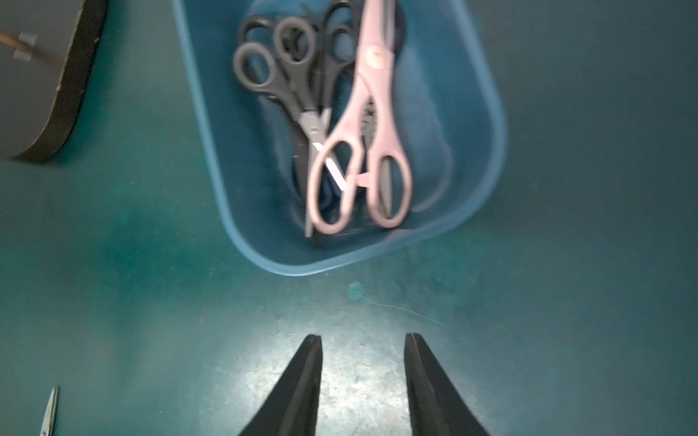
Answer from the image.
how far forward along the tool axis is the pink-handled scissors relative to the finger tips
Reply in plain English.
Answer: The gripper's remaining advance to be level with the pink-handled scissors is 5.5 inches.
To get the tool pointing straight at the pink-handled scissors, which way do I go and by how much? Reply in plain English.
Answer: Before approaching the pink-handled scissors, the arm must first move 0.4 inches right and 3.7 inches up.
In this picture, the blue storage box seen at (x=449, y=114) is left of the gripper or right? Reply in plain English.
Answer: The blue storage box is positioned to the gripper's right.
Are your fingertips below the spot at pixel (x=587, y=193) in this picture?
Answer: Yes.
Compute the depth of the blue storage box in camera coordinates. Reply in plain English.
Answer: The distance from the camera to the blue storage box is 7.3 inches.
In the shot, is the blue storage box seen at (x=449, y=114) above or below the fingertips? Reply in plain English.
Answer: In the shot, the blue storage box seen at (x=449, y=114) is above the fingertips.
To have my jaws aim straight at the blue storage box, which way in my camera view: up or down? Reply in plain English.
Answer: Pointing the TCP at the blue storage box means moving it in the image up.
